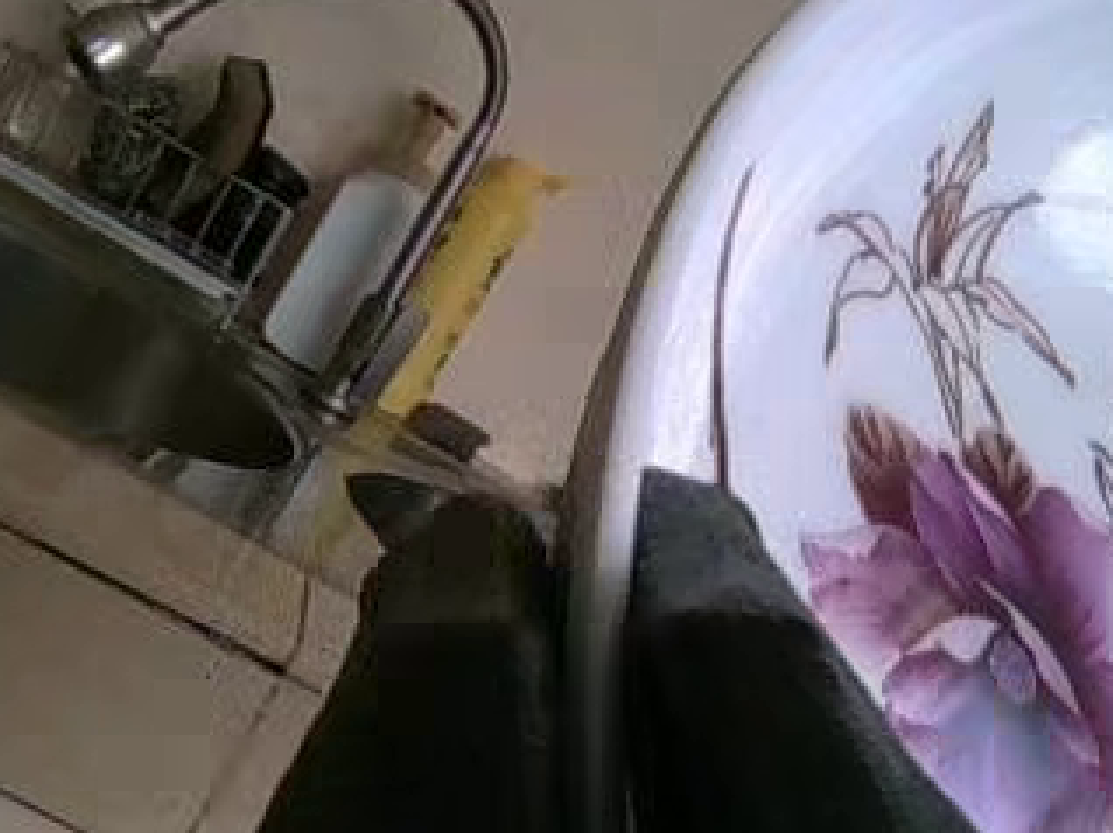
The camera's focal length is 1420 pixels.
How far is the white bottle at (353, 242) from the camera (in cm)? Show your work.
Physical span ≈ 18.6 cm
Edges: (285, 350), (443, 102)
Span in pixels = sqrt((443 - 285)^2 + (350 - 102)^2) = 294 px
Depth = focal length * physical span / span in pixels = 1420 * 18.6 / 294 = 89.8 cm
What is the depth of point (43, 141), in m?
0.89
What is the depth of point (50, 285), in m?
0.85
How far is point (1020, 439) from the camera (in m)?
0.15
